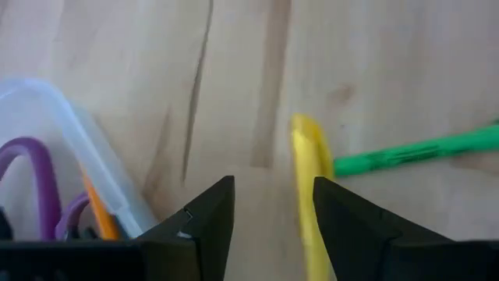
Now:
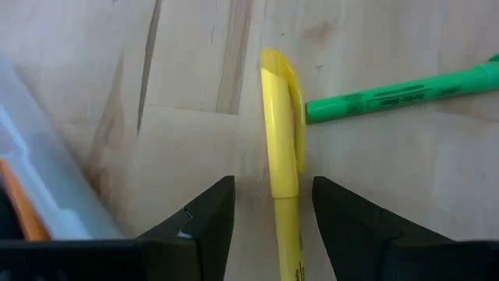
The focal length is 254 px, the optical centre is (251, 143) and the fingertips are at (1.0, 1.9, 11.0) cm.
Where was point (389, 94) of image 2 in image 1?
[407, 154]
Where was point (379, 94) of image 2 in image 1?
[398, 154]
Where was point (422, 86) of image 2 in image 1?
[436, 147]
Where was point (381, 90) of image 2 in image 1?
[400, 151]
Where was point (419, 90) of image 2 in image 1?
[433, 150]
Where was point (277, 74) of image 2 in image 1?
[307, 137]
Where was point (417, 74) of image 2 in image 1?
[430, 134]
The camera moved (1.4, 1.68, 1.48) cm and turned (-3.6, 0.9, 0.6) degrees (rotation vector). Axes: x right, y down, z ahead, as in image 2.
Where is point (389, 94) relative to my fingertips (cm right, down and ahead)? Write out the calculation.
Match in image 1: (407, 154)
Lens distortion: small
With the camera's turn undone = (407, 154) rotated by (3.6, -0.9, -0.6) degrees = (401, 136)
Parallax in y = 136 - 94 = 42 px
Pixels from centre = 136 - 143 = -7 px
Depth = (focal length · move down - pixels from centre · move ahead) / parallax = (254 · 1.68 - (-7) · 1.48) / 42 = (426.72 - (-10.36)) / 42 = 437.08 / 42 = 10.4 cm
Right of the camera = (x - centre x) · depth / focal length = (389 - 251) · 10.4 / 254 = 5.7 cm
Down from the camera = (y - centre y) · depth / focal length = (94 - 143) · 10.4 / 254 = -2.0 cm
Offset = (right, down, depth) - fingertips = (5.7, -2.0, 10.4) - (1.0, 1.9, 11.0) = (4.7, -3.9, -0.6) cm
Between the fingers? no
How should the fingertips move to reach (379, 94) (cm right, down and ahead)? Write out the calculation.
Match in image 1: (398, 154)
Lens distortion: small
With the camera's turn undone = (398, 154) rotated by (3.6, -0.9, -0.6) degrees = (393, 137)
Parallax in y = 137 - 94 = 43 px
Pixels from centre = 137 - 143 = -6 px
Depth = (focal length · move down - pixels from centre · move ahead) / parallax = (254 · 1.68 - (-6) · 1.48) / 43 = (426.72 - (-8.88)) / 43 = 435.6 / 43 = 10.1 cm
Right of the camera = (x - centre x) · depth / focal length = (379 - 251) · 10.1 / 254 = 5.1 cm
Down from the camera = (y - centre y) · depth / focal length = (94 - 143) · 10.1 / 254 = -1.9 cm
Offset = (right, down, depth) - fingertips = (5.1, -1.9, 10.1) - (1.0, 1.9, 11.0) = (4.1, -3.8, -0.9) cm
Between the fingers? no
